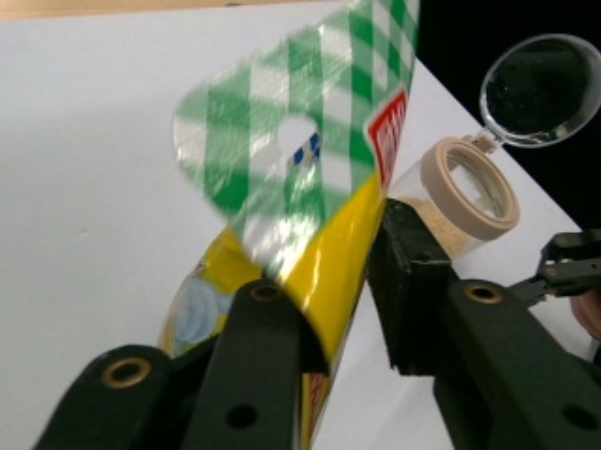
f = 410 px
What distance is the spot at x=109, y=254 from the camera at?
0.23 m
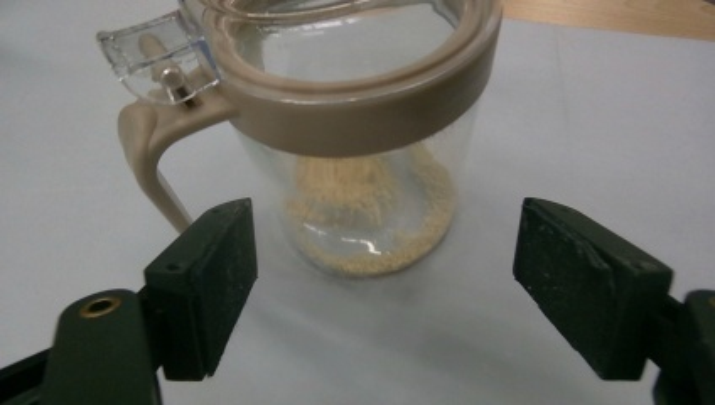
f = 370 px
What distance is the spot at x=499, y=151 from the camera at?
0.18 m
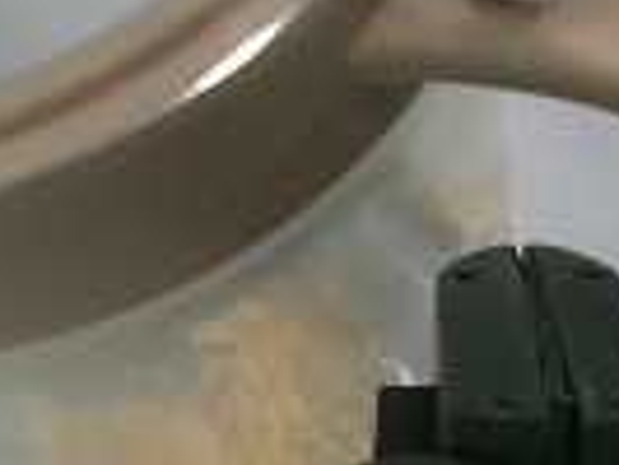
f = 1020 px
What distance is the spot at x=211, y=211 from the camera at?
0.07 m
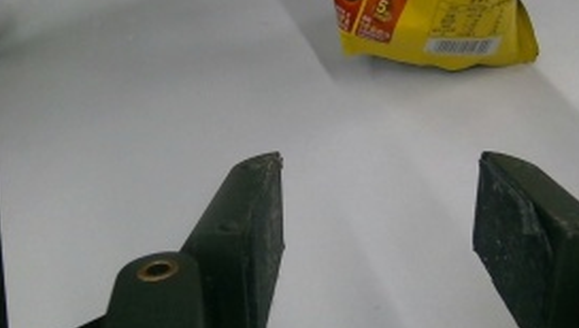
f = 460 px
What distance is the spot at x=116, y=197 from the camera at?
0.23 m
